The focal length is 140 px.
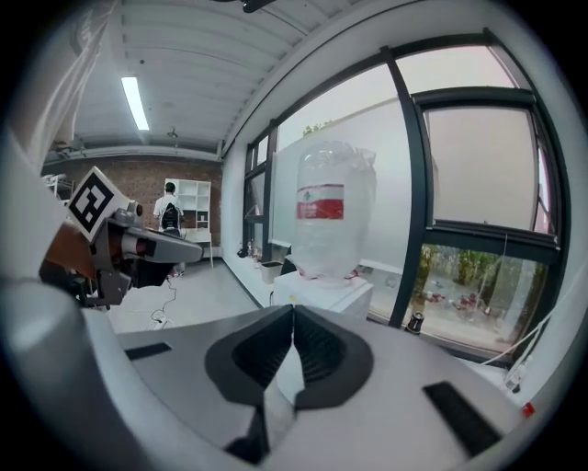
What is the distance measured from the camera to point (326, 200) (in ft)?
1.237

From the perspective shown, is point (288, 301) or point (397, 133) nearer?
point (288, 301)

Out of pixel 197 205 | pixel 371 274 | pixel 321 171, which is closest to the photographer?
pixel 321 171

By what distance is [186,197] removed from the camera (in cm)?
250.9

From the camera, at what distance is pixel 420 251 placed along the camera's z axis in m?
0.586

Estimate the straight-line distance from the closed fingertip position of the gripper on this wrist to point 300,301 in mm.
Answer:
337

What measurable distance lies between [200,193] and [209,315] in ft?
8.560

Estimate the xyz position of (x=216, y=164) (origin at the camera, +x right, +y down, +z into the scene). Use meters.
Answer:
(-1.986, -1.786, 2.942)

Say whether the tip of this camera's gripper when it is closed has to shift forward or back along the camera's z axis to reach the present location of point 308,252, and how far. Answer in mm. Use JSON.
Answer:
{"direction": "forward", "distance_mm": 317}

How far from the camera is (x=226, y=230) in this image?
2.726 metres

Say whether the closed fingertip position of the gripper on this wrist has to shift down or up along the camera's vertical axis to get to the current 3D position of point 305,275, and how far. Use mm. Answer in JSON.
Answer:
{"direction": "down", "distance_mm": 82}

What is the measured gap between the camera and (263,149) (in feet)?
7.006

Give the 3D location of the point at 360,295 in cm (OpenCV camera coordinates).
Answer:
(20.9, 19.4, 40.7)

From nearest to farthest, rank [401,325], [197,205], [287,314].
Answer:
[287,314]
[401,325]
[197,205]

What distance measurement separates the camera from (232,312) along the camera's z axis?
55.68 inches

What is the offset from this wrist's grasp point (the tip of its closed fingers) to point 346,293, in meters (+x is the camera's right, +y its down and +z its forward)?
(0.167, 0.130, 0.300)

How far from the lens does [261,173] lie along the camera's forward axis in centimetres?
215.9

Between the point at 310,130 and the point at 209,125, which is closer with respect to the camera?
the point at 310,130

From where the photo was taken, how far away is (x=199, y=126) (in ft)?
6.338

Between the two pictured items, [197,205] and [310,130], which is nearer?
[310,130]

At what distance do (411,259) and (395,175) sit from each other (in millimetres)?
530

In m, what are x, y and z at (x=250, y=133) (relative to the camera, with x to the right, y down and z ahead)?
(-0.820, -1.826, 2.082)

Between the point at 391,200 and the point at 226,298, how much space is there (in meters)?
2.094

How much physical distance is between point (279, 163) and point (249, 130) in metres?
1.048

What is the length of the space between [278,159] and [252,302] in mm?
1948

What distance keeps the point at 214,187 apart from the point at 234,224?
1344mm

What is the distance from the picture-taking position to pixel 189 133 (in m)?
2.066
